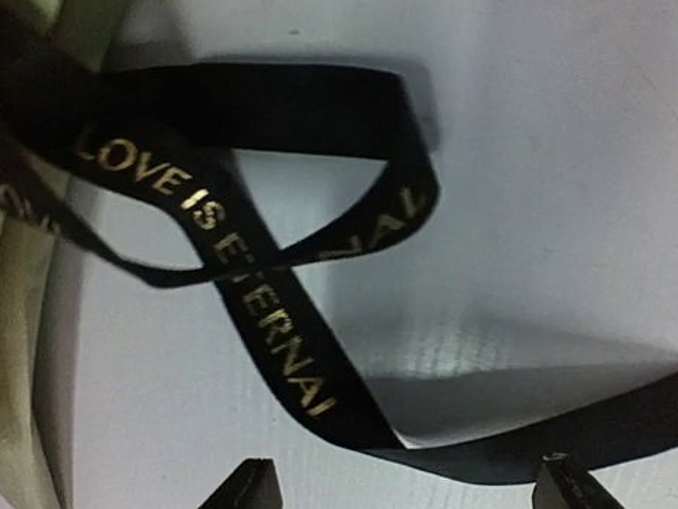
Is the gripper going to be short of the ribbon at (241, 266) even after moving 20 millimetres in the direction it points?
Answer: yes
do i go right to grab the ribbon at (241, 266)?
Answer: no
